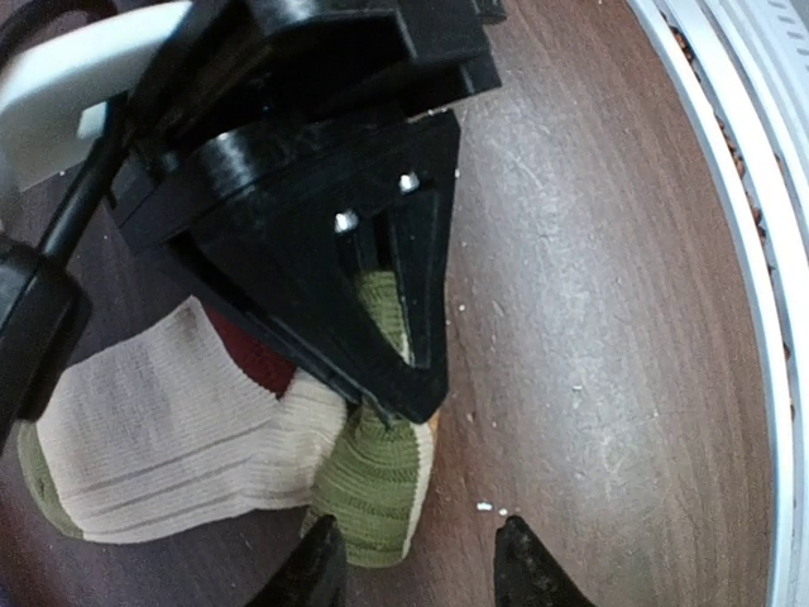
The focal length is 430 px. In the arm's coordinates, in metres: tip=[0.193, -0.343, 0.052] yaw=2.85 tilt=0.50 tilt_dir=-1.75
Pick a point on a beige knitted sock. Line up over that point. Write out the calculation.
Beige knitted sock: pixel (158, 441)
Spot straight below the gripper: (424, 504)
Offset right in the image ≈ -0.101 m
Offset up in the image ≈ 0.007 m
Image right, in the arm's axes = (cos(yaw), sin(yaw)) = (cos(2.85), sin(2.85)) = (-0.958, 0.287)
Image up, in the arm's axes = (-sin(yaw), cos(yaw)) = (-0.287, -0.958)
Move = offset right × image right + offset up × image up = -0.101 × (-0.958, 0.287) + 0.007 × (-0.287, -0.958) = (0.095, -0.036) m
Goal = tip + move = (0.193, -0.343) + (0.095, -0.036) = (0.288, -0.379) m
Distance to move = √(0.095² + (-0.036)²) = 0.102 m
Already lined up (within 0.02 m)? 0.102 ≥ 0.02, so no
